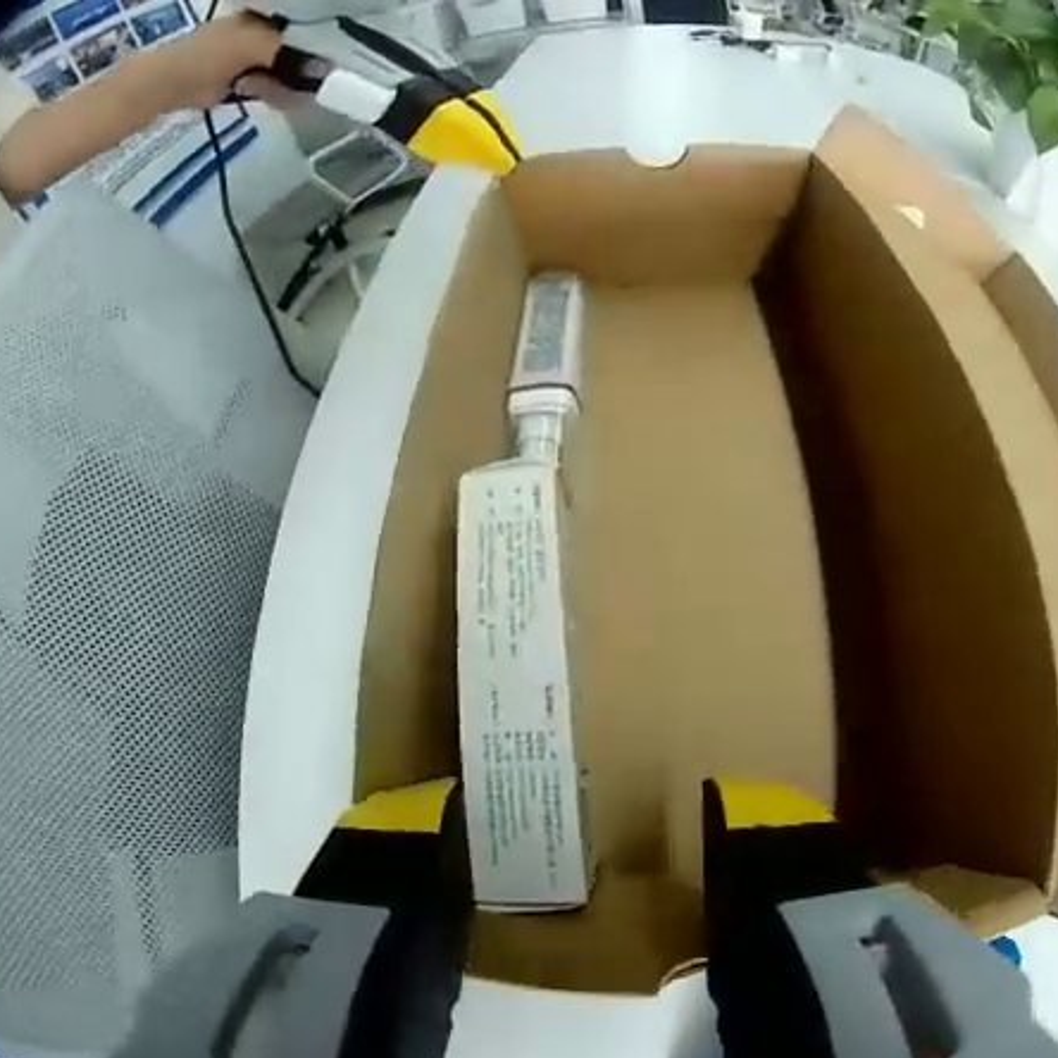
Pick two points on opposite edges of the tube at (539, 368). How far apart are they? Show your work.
Actual size ≈ 2.7 cm
Opposite edges: (516, 367), (581, 370)
Size in the image = √((581 - 516)² + (370 - 367)²) = 65 px
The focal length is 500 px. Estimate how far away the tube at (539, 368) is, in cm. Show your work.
Distance = focal length × actual size / size in the image = 500 × 2.7 / 65 = 20.8 cm
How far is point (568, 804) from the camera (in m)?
0.105
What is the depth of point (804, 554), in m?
0.179
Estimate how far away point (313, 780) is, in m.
0.175
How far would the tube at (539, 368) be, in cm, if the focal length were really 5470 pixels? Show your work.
Distance = focal length × actual size / size in the image = 5470 × 2.7 / 65 = 227.2 cm
